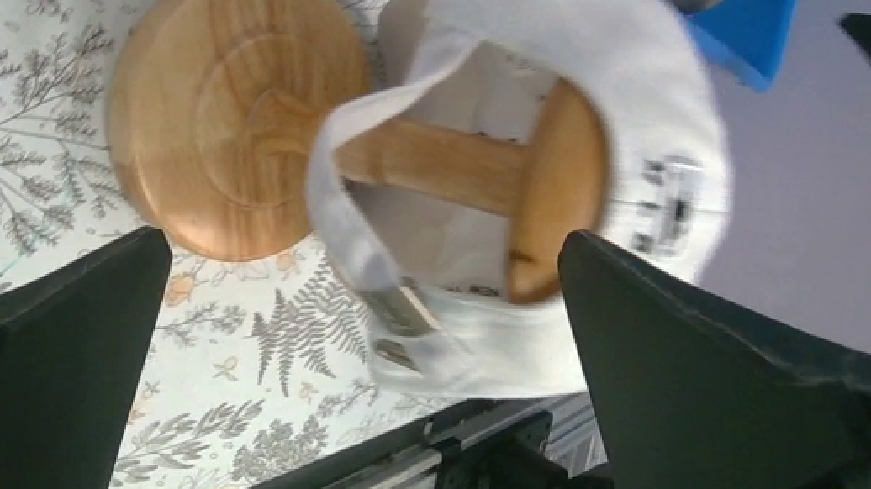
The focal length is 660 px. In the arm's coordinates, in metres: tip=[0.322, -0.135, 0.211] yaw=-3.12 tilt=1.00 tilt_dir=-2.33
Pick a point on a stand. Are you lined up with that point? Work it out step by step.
Stand: at (231, 133)
Going straight down, the gripper lands at: (28, 126)
Offset right in the picture: about 0.082 m
Offset up in the picture: about -0.011 m
Picture right, in the arm's axes = (cos(yaw), sin(yaw)) = (cos(-3.12), sin(-3.12)) = (-1.000, -0.022)
Picture up, in the arm's axes = (-sin(yaw), cos(yaw)) = (0.022, -1.000)
Move = offset right * picture right + offset up * picture up = 0.082 * (-1.000, -0.022) + (-0.011) * (0.022, -1.000) = (-0.082, 0.009) m
Goal = tip + move = (0.322, -0.135) + (-0.082, 0.009) = (0.240, -0.126) m
Distance to move = sqrt((-0.082)^2 + 0.009^2) = 0.082 m
Lined up (within 0.02 m)? 0.082 >= 0.02, so no
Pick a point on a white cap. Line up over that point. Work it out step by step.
White cap: at (592, 64)
Going straight down, the gripper lands at: (28, 126)
Offset right in the picture: about 0.072 m
Offset up in the picture: about 0.035 m
Picture right, in the arm's axes = (cos(yaw), sin(yaw)) = (cos(-3.12), sin(-3.12)) = (-1.000, -0.022)
Picture up, in the arm's axes = (-sin(yaw), cos(yaw)) = (0.022, -1.000)
Move = offset right * picture right + offset up * picture up = 0.072 * (-1.000, -0.022) + 0.035 * (0.022, -1.000) = (-0.071, -0.037) m
Goal = tip + move = (0.322, -0.135) + (-0.071, -0.037) = (0.251, -0.172) m
Distance to move = sqrt((-0.071)^2 + (-0.037)^2) = 0.080 m
Lined up to begin with (within 0.02 m)? 0.080 >= 0.02, so no
